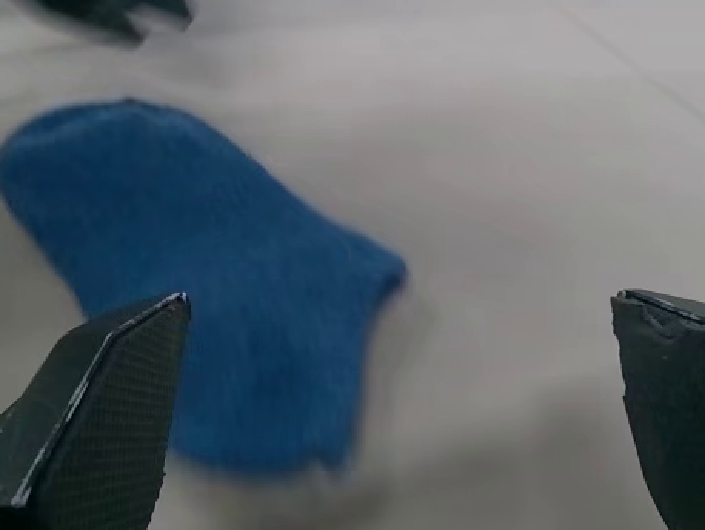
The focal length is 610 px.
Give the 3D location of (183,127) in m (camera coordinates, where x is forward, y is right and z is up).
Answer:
(0.207, -0.058, 0.047)

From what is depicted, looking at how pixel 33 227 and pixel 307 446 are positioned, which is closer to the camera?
pixel 307 446

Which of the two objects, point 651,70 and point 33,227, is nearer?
point 33,227

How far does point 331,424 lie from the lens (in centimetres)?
13.8

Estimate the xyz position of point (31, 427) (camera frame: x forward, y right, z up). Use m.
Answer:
(0.062, -0.033, -0.017)

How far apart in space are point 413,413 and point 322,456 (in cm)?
2.5

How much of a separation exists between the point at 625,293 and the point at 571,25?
0.877 feet

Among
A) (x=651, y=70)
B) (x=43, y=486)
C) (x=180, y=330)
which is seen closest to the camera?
(x=43, y=486)

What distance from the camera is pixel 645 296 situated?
0.092m

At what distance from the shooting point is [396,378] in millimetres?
153

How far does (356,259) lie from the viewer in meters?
0.175

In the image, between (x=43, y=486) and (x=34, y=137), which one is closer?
(x=43, y=486)

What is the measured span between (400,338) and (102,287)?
8.4 centimetres

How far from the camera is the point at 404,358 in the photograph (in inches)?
6.23

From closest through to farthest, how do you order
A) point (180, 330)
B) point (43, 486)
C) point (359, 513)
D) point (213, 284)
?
point (43, 486) → point (180, 330) → point (359, 513) → point (213, 284)

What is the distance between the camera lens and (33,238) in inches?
7.22

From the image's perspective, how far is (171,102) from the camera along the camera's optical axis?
0.239 m

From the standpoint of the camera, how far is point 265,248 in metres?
0.175

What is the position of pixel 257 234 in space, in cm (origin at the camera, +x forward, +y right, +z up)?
(17.9, -2.8, 0.9)

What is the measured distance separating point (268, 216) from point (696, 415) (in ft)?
0.439

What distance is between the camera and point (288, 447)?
5.33 inches

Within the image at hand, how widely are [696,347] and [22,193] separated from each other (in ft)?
0.625
